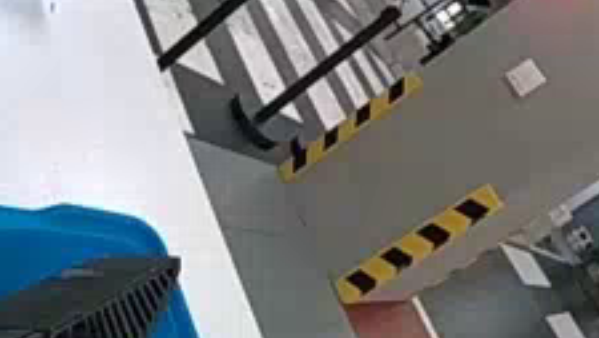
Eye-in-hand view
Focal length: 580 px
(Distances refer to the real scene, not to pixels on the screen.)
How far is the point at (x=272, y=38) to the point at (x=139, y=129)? 3.59 meters
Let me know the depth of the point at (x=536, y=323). 5.67 meters
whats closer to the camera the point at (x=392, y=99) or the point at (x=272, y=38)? the point at (x=392, y=99)
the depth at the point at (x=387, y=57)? 7.90 meters
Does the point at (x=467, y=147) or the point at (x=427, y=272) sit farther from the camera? the point at (x=427, y=272)
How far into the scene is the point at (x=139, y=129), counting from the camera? 0.62 meters
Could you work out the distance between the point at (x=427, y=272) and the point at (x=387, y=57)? 5.61 meters
